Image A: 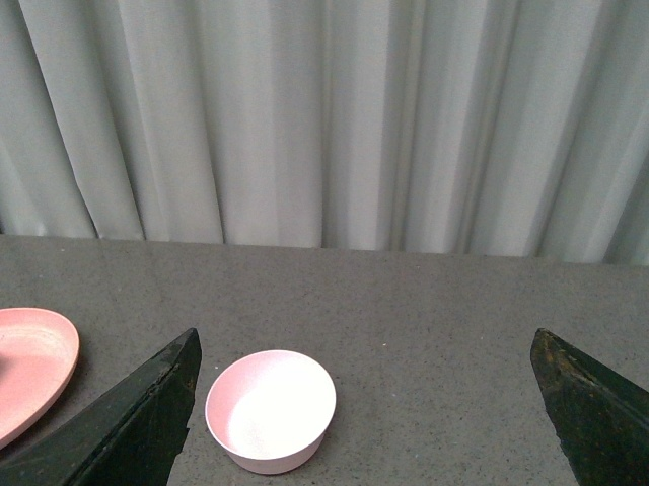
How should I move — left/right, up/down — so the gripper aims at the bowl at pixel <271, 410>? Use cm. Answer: 6.6 centimetres to the left, 29.2 centimetres down.
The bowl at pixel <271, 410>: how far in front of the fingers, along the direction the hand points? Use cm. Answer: Roughly 20.6 centimetres.
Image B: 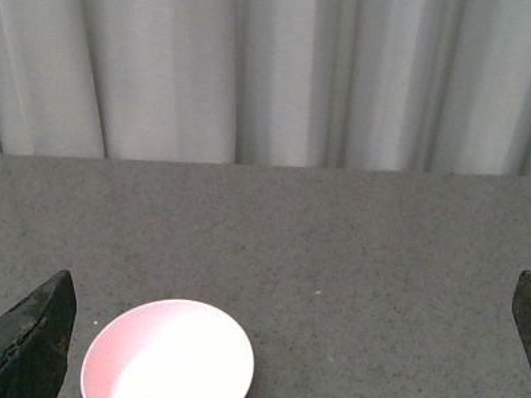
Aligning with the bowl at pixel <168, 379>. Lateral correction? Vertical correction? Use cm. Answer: 6.5 centimetres to the left, 29.2 centimetres down.
